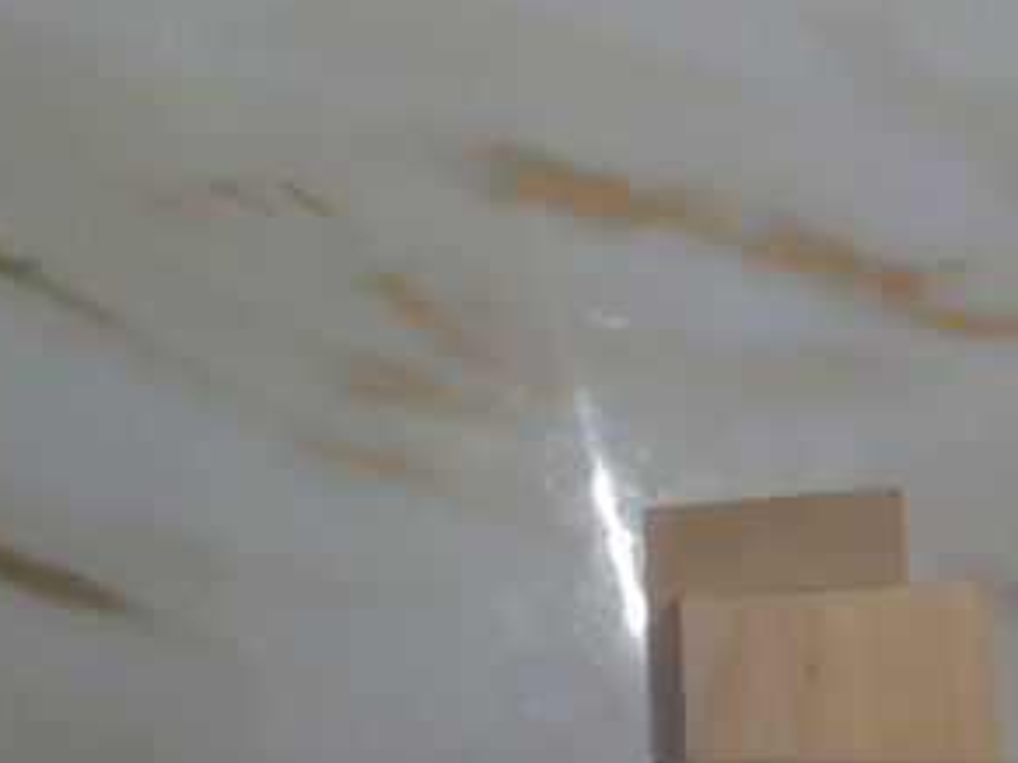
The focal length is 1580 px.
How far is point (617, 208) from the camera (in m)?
0.360
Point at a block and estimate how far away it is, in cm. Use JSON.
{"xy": [827, 673], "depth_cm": 24.4}
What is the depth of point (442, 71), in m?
0.367
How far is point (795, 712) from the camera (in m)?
0.243
